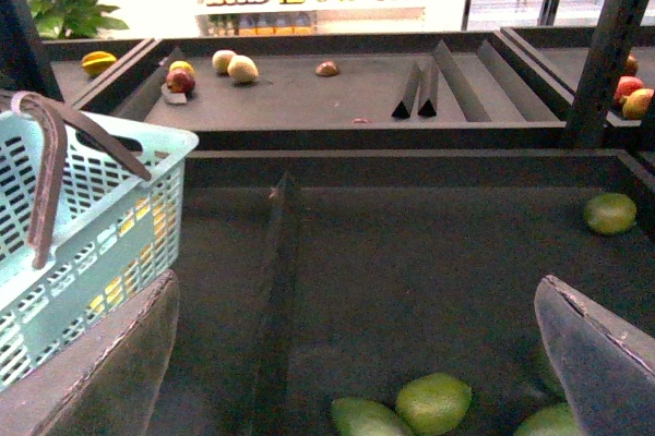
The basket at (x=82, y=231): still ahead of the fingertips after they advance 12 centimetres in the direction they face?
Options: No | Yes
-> Yes
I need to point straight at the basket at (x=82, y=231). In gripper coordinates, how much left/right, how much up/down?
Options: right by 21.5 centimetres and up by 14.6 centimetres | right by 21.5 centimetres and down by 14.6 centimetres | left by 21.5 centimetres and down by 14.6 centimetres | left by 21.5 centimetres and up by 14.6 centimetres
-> left by 21.5 centimetres and down by 14.6 centimetres
